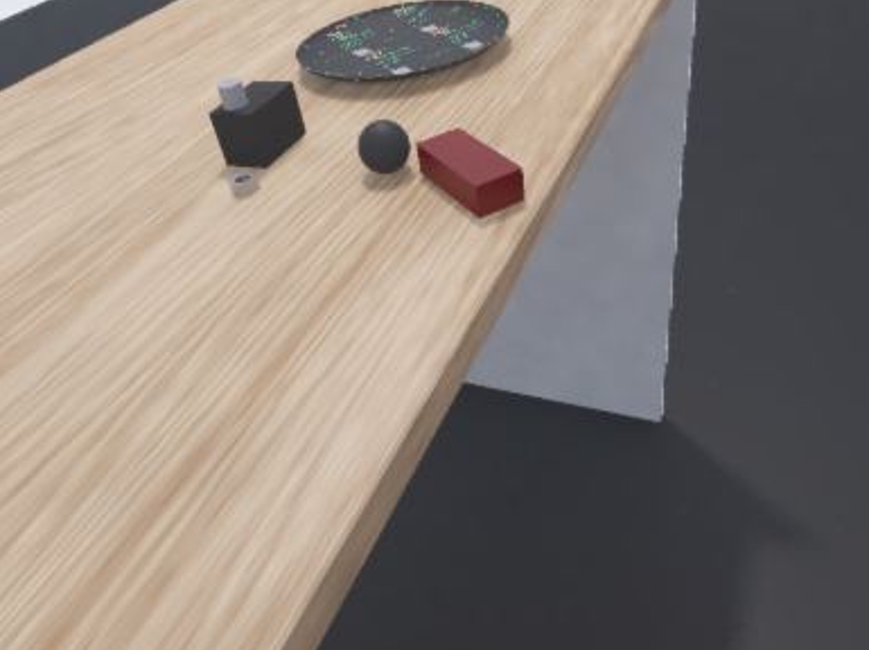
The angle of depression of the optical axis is 39 degrees.
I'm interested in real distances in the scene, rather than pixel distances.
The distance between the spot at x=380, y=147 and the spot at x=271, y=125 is 11.6 cm.
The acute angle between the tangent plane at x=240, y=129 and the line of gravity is 1 degree.
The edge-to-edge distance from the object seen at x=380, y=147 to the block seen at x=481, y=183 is 0.7 cm.
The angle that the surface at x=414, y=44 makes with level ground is 0 degrees.
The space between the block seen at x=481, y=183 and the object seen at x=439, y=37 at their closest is 14.5 cm.
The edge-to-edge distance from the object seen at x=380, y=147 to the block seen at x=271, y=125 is 8.6 cm.
